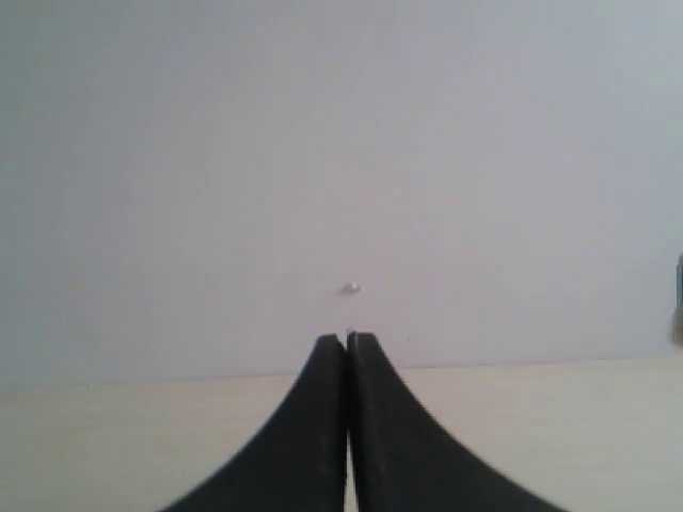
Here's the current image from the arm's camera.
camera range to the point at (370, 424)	3.2 inches
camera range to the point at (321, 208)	26.1 inches
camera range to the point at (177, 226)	25.1 inches
